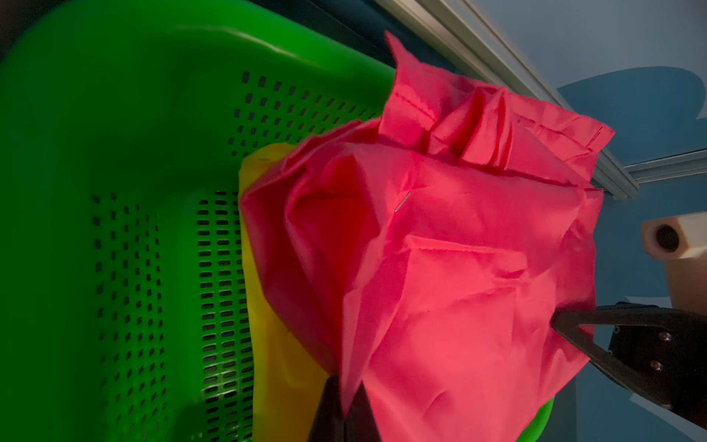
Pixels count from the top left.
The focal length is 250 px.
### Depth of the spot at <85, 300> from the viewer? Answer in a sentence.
The spot at <85, 300> has a depth from the camera of 9.7 cm.

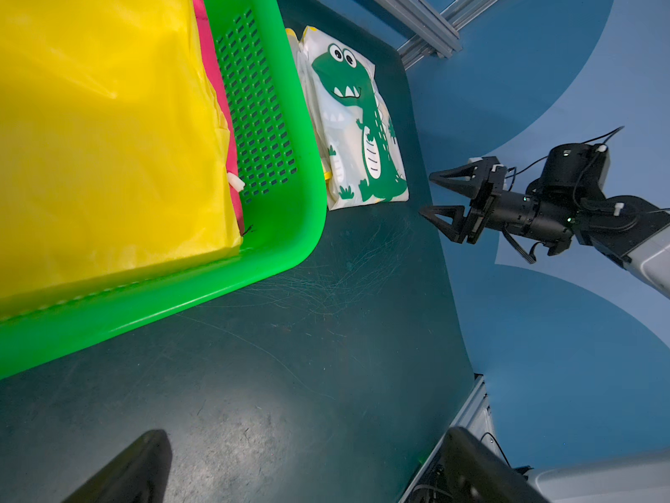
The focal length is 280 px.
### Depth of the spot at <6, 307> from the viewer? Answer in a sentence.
The spot at <6, 307> has a depth from the camera of 10.8 cm.

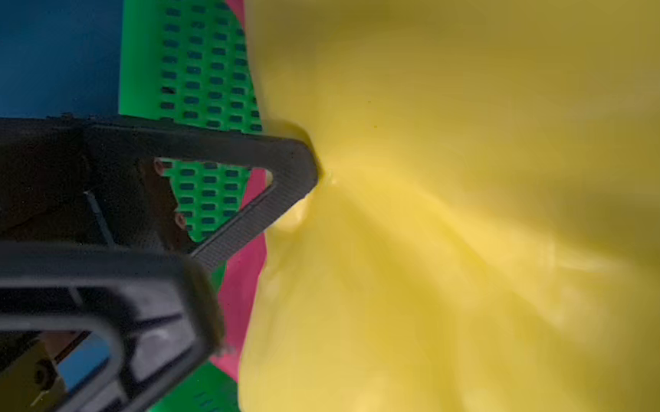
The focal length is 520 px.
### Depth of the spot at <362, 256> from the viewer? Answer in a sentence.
The spot at <362, 256> has a depth from the camera of 15.3 cm.

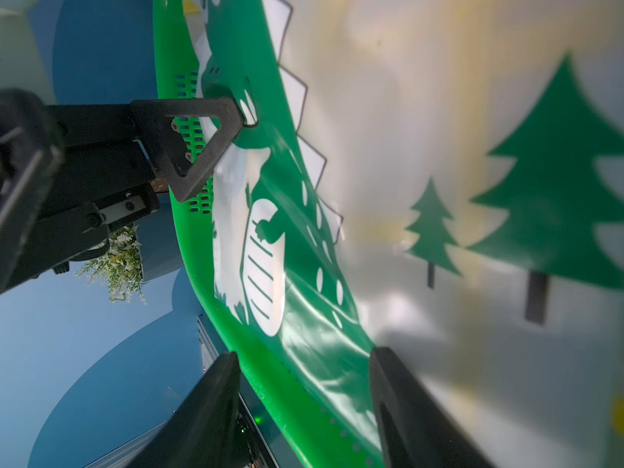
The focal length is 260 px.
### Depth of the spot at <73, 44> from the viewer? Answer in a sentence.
The spot at <73, 44> has a depth from the camera of 40.1 cm.

